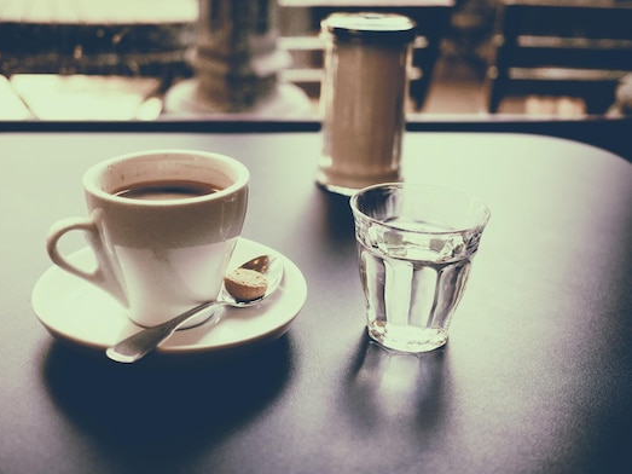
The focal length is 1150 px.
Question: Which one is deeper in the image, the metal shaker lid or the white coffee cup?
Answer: the metal shaker lid

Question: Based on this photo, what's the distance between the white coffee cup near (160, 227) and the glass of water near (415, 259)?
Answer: 14.4 cm

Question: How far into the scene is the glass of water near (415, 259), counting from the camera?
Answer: 62.6 cm

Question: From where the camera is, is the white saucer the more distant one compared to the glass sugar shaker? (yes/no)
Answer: no

